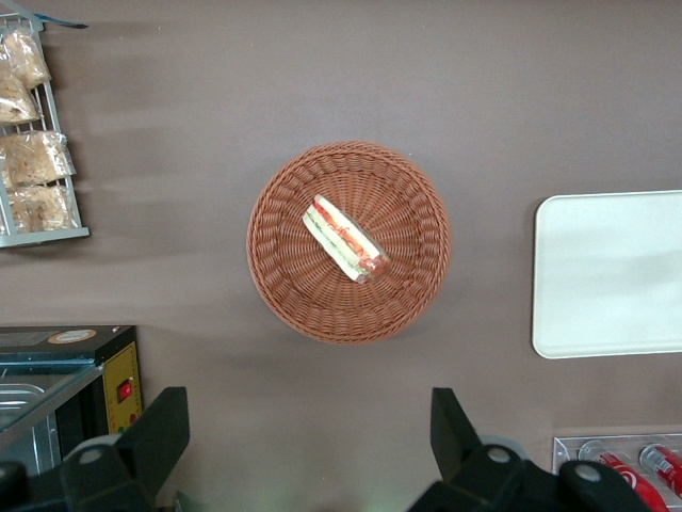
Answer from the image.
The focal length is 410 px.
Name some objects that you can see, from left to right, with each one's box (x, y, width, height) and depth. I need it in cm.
1. gray wire rack: [0, 0, 90, 249], 55.9 cm
2. plastic bagged bread: [0, 130, 74, 56], 54.4 cm
3. black yellow toaster machine: [0, 325, 143, 150], 48.6 cm
4. plastic bagged bread: [2, 27, 48, 64], 52.5 cm
5. plastic bagged bread: [15, 186, 63, 45], 56.5 cm
6. brown wicker basket: [247, 142, 203, 203], 59.7 cm
7. wrapped sandwich: [303, 194, 87, 90], 54.4 cm
8. white rectangular tray: [533, 191, 149, 167], 63.8 cm
9. white rectangular tray: [552, 433, 130, 79], 67.9 cm

